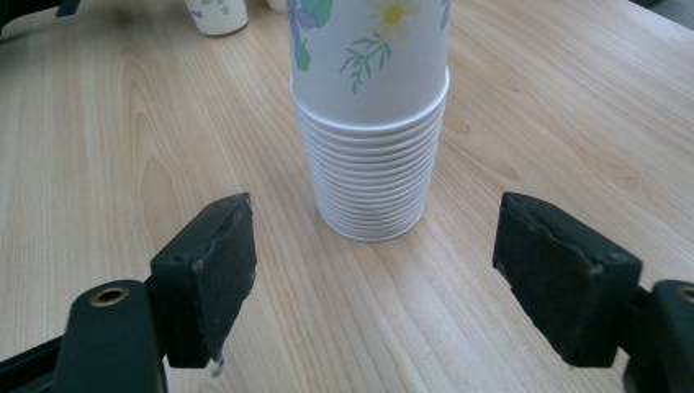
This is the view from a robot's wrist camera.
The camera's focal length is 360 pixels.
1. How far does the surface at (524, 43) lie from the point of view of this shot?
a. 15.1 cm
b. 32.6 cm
b. 32.6 cm
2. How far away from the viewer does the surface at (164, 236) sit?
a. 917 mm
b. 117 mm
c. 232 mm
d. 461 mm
c. 232 mm
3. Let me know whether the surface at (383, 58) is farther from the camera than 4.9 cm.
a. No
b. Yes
b. Yes
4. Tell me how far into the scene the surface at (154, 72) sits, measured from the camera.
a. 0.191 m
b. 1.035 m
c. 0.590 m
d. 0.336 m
d. 0.336 m
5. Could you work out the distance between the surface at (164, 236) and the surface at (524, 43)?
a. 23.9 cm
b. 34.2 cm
b. 34.2 cm
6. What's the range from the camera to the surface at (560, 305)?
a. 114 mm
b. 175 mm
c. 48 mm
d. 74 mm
d. 74 mm
